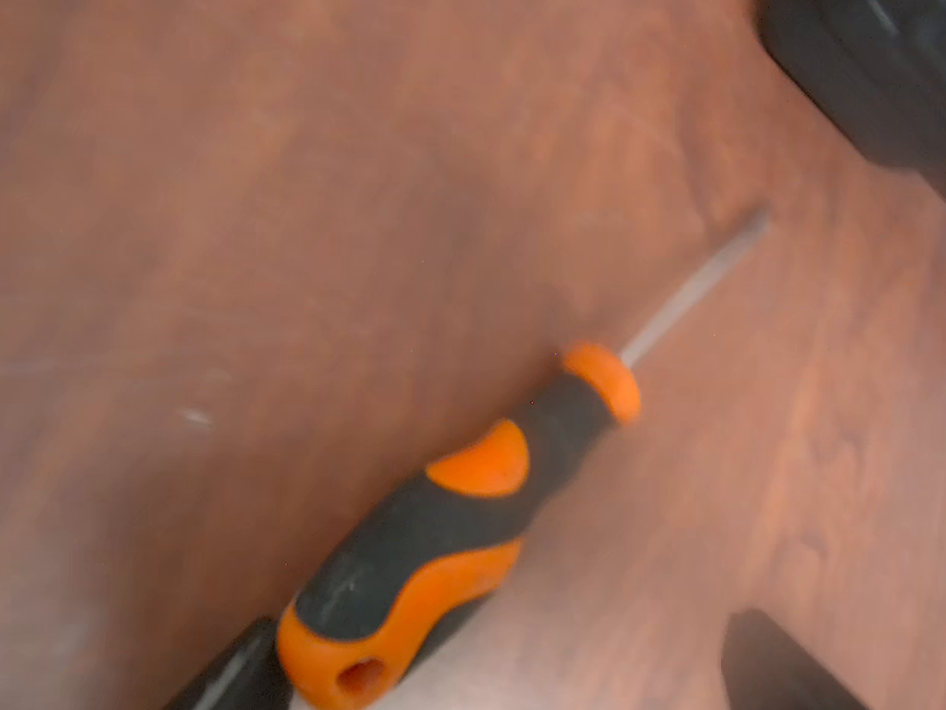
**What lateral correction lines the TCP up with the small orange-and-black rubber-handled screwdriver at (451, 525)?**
For the small orange-and-black rubber-handled screwdriver at (451, 525): 1.1 centimeters left.

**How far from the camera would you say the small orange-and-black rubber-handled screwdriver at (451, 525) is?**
About 8.8 centimeters from the camera.

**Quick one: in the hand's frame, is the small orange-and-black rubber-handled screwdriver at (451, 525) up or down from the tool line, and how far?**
A correction of 2.1 centimeters up.

